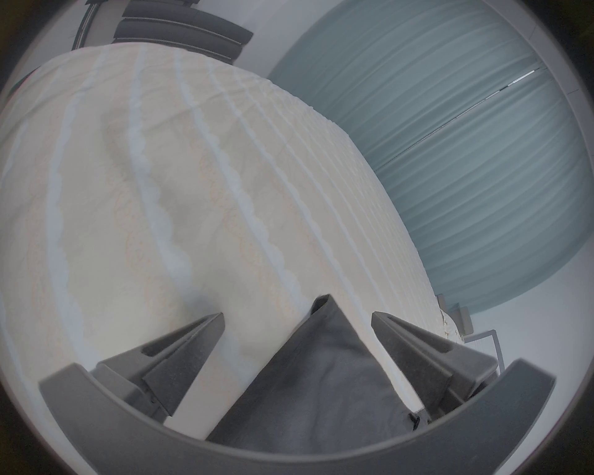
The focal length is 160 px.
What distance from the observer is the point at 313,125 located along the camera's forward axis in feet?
1.516

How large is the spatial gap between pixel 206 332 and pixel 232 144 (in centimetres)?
18.5

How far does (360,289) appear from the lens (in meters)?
0.217

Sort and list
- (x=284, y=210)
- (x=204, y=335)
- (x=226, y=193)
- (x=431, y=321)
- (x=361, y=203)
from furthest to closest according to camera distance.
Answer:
(x=431, y=321) → (x=361, y=203) → (x=284, y=210) → (x=226, y=193) → (x=204, y=335)

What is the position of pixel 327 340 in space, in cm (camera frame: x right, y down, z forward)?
(2.9, 9.4, 13.0)

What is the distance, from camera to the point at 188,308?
8.0cm

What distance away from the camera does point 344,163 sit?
0.470 meters

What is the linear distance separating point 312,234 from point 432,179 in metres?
1.352

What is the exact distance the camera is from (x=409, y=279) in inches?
18.14

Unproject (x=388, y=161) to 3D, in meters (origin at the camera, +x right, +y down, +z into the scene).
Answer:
(0.742, -0.604, 1.109)

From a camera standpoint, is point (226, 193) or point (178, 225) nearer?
point (178, 225)

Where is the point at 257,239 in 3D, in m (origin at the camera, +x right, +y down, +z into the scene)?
(-0.033, 0.002, 0.136)

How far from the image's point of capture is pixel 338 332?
0.141 metres

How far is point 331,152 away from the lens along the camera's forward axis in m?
0.422

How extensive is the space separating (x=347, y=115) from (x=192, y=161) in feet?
5.009

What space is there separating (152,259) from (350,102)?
1.650m

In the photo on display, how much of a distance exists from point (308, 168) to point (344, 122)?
1340 millimetres

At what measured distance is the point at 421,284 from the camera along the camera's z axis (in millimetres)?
614

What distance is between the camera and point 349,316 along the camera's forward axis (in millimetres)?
175

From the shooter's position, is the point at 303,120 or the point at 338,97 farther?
the point at 338,97

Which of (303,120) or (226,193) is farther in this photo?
(303,120)

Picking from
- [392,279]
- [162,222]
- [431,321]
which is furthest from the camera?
[431,321]

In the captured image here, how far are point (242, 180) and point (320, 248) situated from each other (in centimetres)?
11.7
